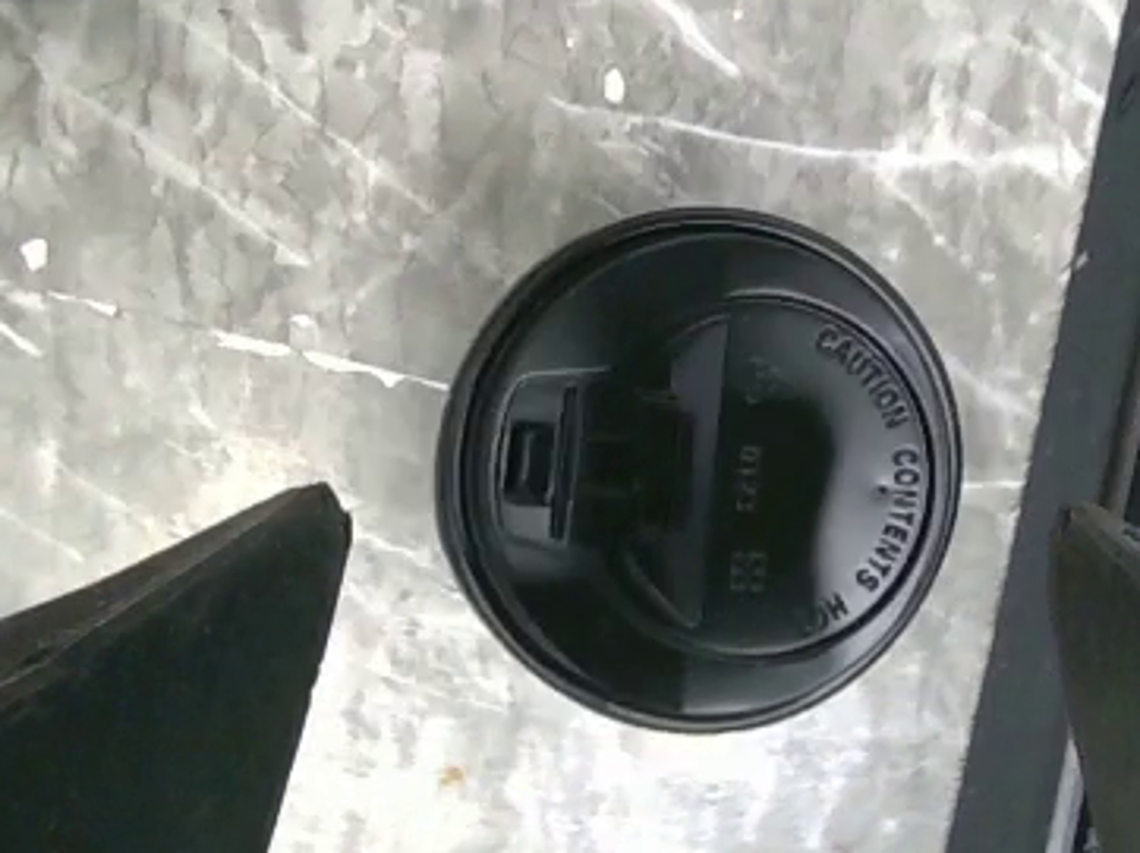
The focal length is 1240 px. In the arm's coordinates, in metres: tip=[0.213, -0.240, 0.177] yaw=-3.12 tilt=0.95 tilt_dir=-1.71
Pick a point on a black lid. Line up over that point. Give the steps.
Black lid: at (697, 461)
Where the gripper would land: (640, 509)
Offset right in the image ≈ 0.009 m
Offset up in the image ≈ 0.008 m
Image right, in the arm's axes = (cos(yaw), sin(yaw)) = (cos(-3.12), sin(-3.12)) = (-1.000, -0.022)
Image up, in the arm's axes = (-sin(yaw), cos(yaw)) = (0.022, -1.000)
Move = offset right × image right + offset up × image up = 0.009 × (-1.000, -0.022) + 0.008 × (0.022, -1.000) = (-0.009, -0.008) m
New position = tip + move = (0.213, -0.240) + (-0.009, -0.008) = (0.204, -0.248) m
Length of the move = √((-0.009)² + (-0.008)²) = 0.012 m
Lined up already (within 0.02 m)? 0.012 < 0.02, so yes
